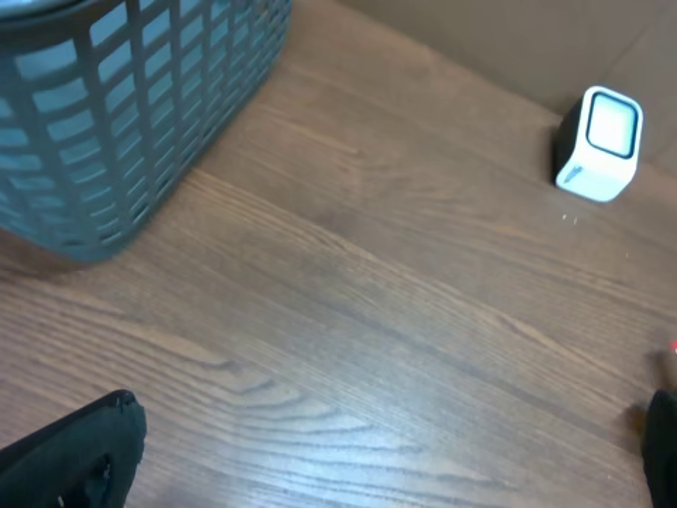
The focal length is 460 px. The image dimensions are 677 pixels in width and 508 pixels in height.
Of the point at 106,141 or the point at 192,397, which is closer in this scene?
the point at 106,141

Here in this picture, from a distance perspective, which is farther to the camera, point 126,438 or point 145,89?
point 145,89

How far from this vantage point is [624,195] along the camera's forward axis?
0.61 metres

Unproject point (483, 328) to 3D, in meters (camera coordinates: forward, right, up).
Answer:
(0.463, 0.150, -0.077)

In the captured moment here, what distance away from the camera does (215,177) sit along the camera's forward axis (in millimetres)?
483

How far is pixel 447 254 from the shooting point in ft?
1.63

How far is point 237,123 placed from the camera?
0.52 metres

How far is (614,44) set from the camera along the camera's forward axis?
0.57m

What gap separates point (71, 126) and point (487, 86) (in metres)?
0.57

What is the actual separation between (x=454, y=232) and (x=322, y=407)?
9.68 inches

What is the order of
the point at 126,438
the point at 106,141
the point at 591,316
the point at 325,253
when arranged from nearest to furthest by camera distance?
1. the point at 126,438
2. the point at 106,141
3. the point at 325,253
4. the point at 591,316

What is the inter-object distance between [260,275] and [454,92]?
0.40 m

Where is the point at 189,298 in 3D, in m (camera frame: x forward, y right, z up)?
(0.417, -0.129, -0.039)

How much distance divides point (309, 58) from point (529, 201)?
339 millimetres

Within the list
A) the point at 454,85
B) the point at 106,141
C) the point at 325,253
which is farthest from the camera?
the point at 454,85

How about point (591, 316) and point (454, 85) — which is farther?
point (454, 85)

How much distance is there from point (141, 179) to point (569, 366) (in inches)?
17.34

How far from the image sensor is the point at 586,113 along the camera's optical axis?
55.3cm

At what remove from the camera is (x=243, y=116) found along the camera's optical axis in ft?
1.74

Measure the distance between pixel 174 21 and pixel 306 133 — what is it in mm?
264

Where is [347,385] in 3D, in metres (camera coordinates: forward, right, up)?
(0.408, 0.009, -0.117)

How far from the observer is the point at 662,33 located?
53.3cm

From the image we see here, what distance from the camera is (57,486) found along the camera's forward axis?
0.247 feet
